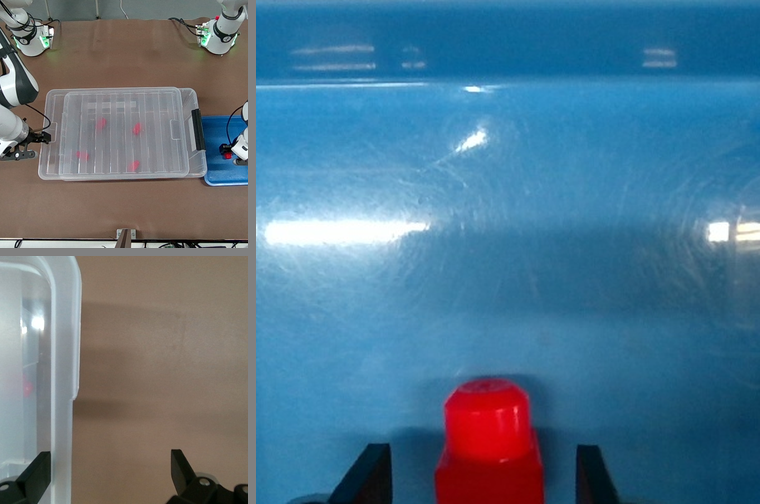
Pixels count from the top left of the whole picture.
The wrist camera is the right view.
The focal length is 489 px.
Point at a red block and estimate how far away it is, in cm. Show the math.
Pixel: (489, 501)
Endpoints: (435, 486), (543, 481)
Apparent size = sqrt((543 - 435)^2 + (486 - 481)^2) = 108 px
Physical size: about 3.2 cm
Distance = focal length * physical size / apparent size = 489 * 3.2 / 108 = 14.5 cm
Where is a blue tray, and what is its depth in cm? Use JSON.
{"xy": [485, 223], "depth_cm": 16.1}
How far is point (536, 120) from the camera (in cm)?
15.7
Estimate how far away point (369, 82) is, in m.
0.154
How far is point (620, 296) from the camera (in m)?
0.165
